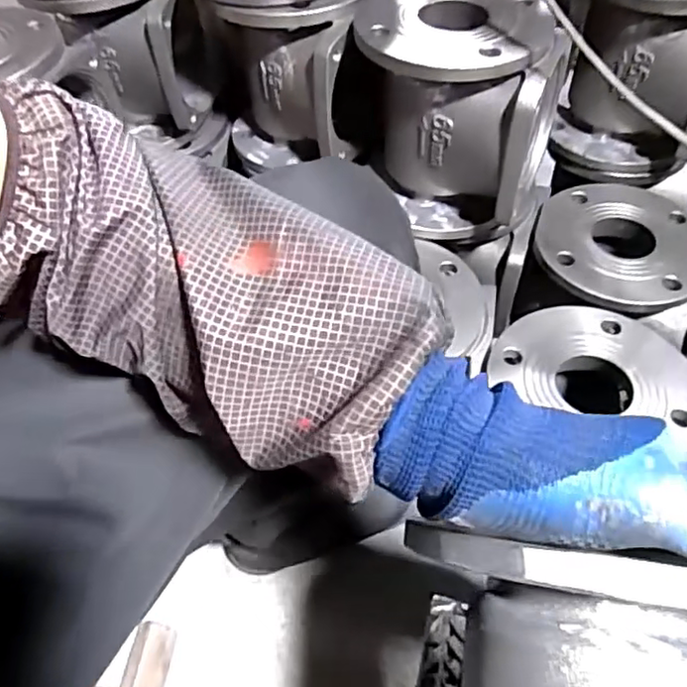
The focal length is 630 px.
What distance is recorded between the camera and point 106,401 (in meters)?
0.30

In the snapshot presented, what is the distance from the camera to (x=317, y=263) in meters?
0.24

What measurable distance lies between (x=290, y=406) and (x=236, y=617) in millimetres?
476

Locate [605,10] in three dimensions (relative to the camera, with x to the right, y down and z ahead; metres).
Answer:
(0.258, -0.329, 0.607)

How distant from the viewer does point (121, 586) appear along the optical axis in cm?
32.0

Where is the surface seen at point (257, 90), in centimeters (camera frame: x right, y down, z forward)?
(-9.6, -28.2, 68.9)

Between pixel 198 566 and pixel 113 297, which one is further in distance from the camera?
pixel 198 566

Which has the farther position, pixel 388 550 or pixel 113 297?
pixel 388 550

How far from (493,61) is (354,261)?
0.37 m

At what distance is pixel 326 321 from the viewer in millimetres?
229

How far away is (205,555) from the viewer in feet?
2.21

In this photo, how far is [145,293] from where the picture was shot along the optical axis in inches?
9.53

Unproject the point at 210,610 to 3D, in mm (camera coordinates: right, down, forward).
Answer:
(-134, 267, 648)

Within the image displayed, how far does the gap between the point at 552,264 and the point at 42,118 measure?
1.729ft

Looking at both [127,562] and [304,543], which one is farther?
[304,543]

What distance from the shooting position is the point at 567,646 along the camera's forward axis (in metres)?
0.25

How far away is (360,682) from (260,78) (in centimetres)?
61.5

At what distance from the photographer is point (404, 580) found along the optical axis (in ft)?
2.13

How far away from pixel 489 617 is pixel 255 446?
0.413 feet

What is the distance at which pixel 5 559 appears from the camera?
0.30 m

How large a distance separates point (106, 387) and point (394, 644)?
440 mm

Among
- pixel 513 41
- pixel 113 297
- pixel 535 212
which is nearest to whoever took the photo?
pixel 113 297

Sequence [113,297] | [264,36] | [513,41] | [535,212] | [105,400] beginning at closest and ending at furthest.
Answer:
[113,297], [105,400], [513,41], [264,36], [535,212]
